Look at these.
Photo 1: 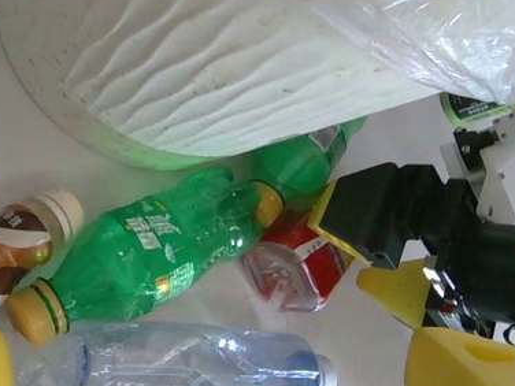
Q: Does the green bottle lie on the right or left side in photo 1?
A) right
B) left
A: B
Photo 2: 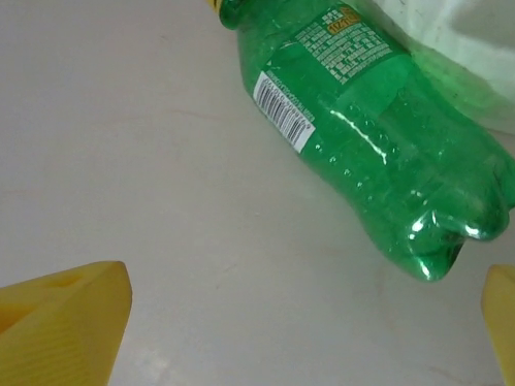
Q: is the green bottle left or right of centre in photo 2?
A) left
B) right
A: B
